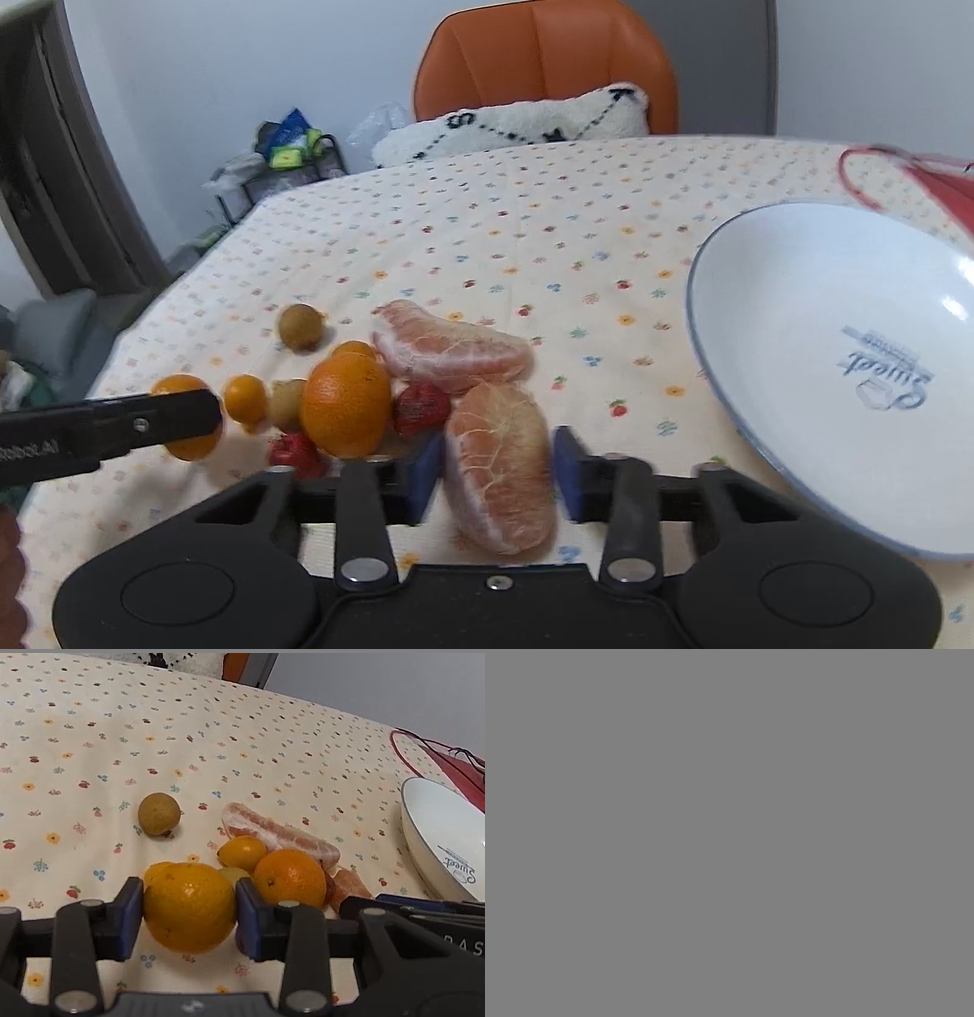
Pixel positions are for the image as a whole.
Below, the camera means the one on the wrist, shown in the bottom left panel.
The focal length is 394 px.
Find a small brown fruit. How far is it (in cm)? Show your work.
Location: (158, 815)
Opposite edges: (136, 814), (182, 814)
Size in pixels = 182 − 136 = 46 px
Physical size ≈ 2.7 cm
Distance = focal length × physical size ÷ size in pixels = 394 × 2.7 ÷ 46 = 23.1 cm
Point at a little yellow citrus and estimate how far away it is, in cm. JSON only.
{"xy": [243, 853], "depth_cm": 23.1}
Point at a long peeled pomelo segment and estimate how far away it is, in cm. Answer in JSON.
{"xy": [279, 833], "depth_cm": 25.4}
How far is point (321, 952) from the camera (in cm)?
7.7
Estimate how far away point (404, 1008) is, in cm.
5.2
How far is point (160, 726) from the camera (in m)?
0.36
